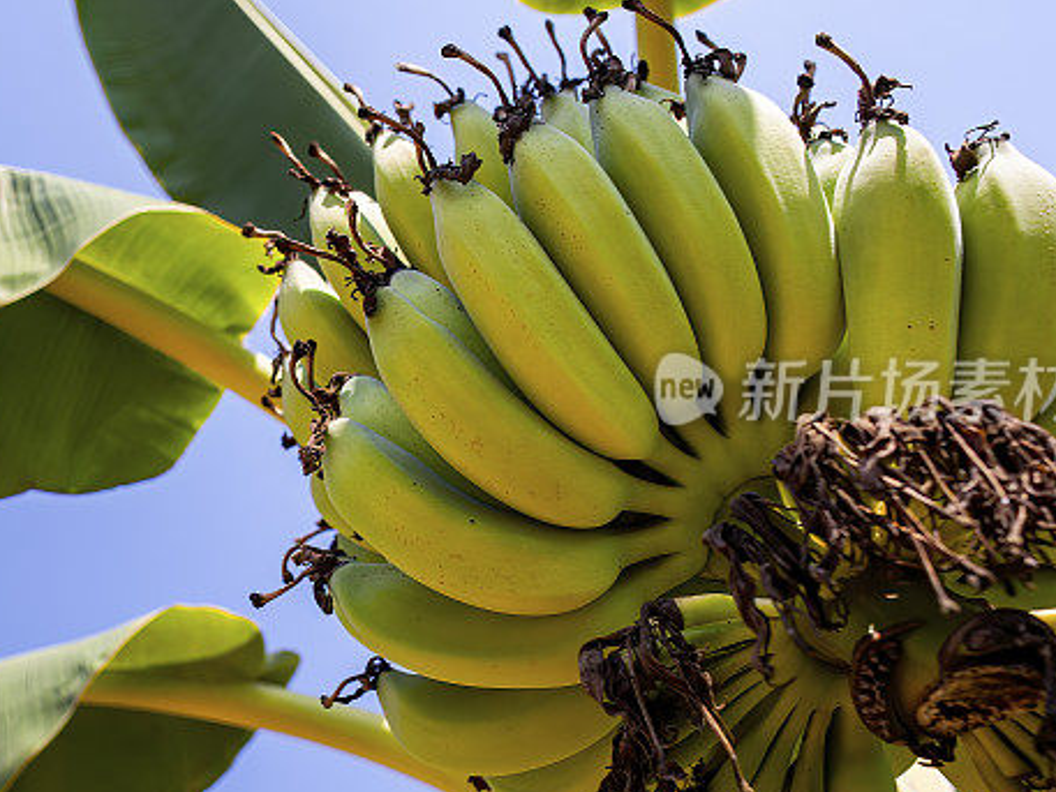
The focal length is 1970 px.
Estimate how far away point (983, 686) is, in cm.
50.8
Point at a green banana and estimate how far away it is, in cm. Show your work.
Position in the image: (474, 629)
Endpoints: (336, 610), (747, 633)
Apparent size = sqrt((747 - 336)**2 + (633 - 610)**2) = 412 px
True size ~ 12.0 cm
Distance from the camera = focal length * true size / apparent size = 1970 * 12.0 / 412 = 57.4 cm
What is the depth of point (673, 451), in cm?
56.8
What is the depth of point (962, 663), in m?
0.504
